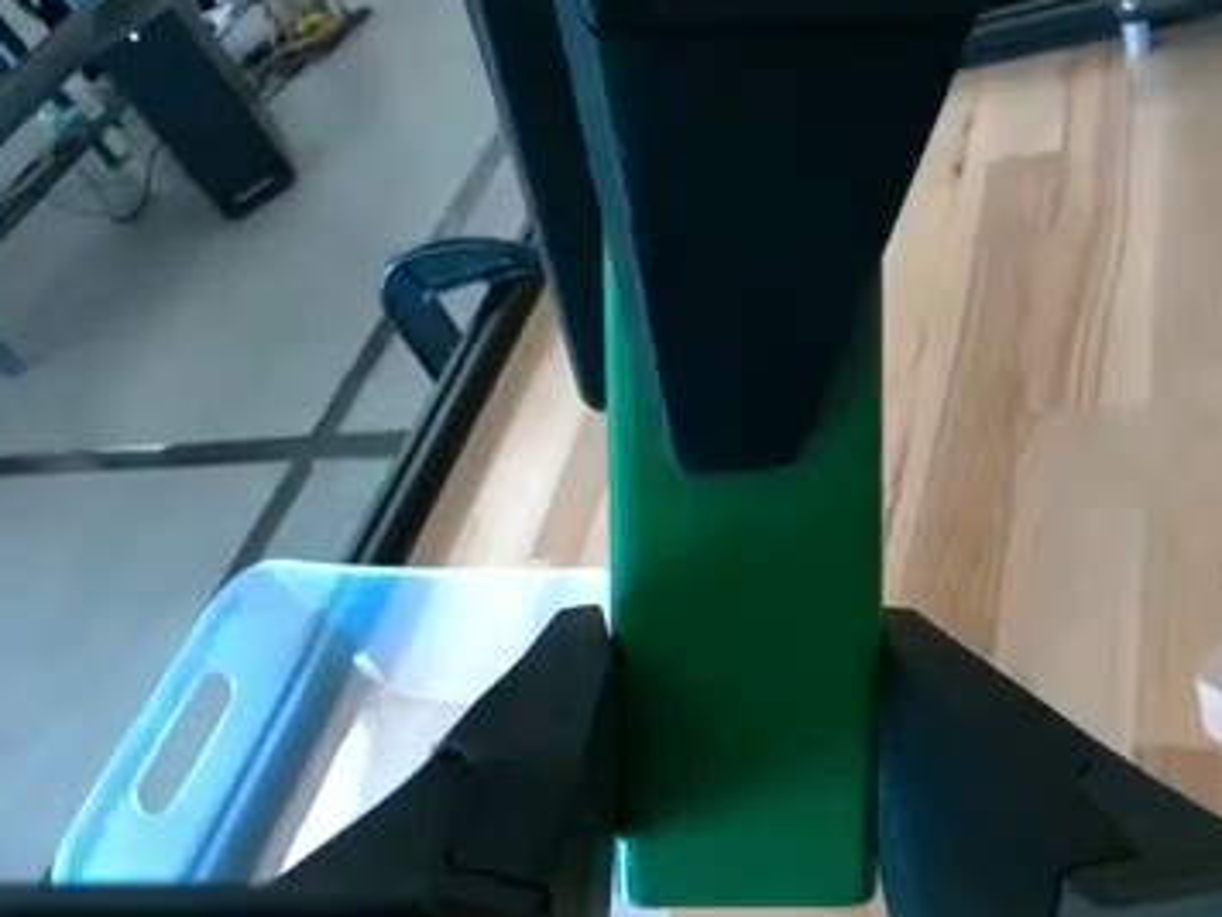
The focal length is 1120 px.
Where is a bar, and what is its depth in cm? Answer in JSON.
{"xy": [736, 709], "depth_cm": 9.8}
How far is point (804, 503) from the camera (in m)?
0.096
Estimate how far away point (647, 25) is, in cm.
6.7
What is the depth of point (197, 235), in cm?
361.4
